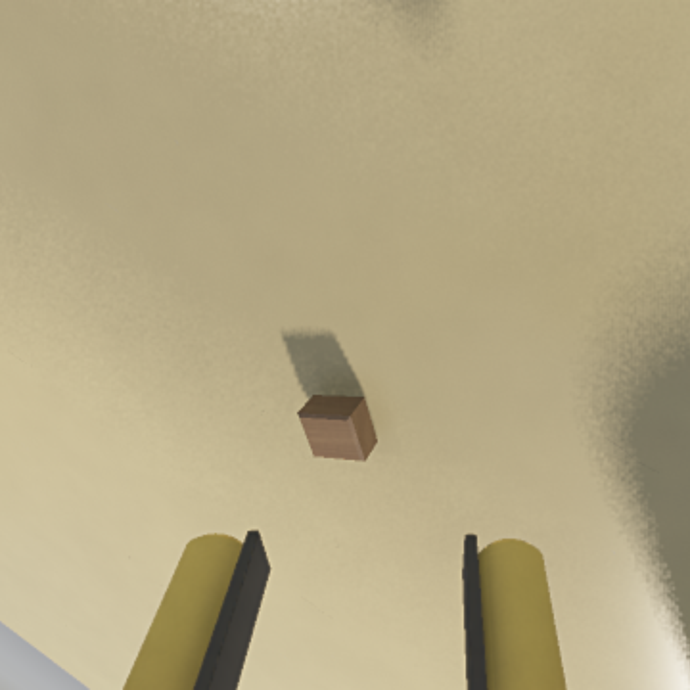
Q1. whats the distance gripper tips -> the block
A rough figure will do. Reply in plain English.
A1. 0.06 m.

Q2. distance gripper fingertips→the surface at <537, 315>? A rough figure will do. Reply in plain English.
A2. Roughly 0.07 m.

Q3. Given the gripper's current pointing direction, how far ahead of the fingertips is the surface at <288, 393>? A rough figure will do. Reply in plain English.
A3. I'd say 0.07 m.

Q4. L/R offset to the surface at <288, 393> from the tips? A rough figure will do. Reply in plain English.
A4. Roughly 0.03 m left.

